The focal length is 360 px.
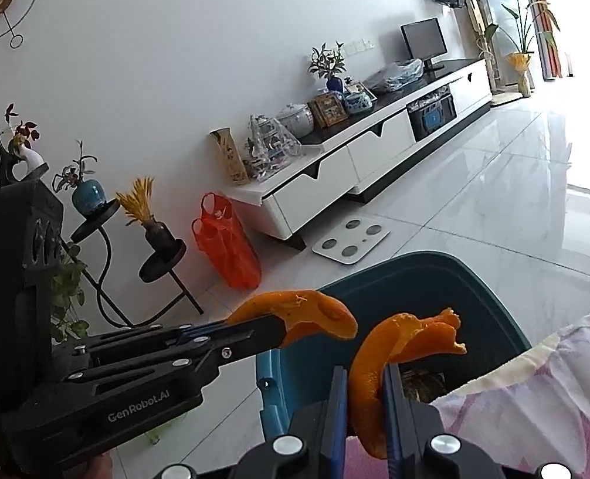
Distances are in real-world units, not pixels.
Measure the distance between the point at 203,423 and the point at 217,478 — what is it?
1.264m

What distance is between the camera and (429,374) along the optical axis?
37.3 centimetres

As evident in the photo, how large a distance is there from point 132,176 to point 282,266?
0.831 metres

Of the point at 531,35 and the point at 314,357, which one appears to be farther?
the point at 531,35

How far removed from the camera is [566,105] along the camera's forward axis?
2.052m

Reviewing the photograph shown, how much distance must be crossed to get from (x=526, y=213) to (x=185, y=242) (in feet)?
5.111

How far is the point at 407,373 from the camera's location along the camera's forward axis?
15.28 inches

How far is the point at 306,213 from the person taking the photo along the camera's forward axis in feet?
5.467

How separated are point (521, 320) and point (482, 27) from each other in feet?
8.405

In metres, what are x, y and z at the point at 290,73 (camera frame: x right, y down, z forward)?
(-0.060, -0.909, 1.832)

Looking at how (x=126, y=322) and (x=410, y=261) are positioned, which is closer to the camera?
(x=410, y=261)

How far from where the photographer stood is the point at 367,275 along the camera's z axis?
33.6cm

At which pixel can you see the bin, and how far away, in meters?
[447, 277], 0.303 meters

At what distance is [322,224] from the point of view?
1.835 metres

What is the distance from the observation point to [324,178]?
5.486 ft

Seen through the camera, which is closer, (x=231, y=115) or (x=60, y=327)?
(x=60, y=327)

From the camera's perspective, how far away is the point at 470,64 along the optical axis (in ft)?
7.020

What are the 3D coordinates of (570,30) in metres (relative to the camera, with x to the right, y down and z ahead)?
(2.486, -2.224, 2.310)
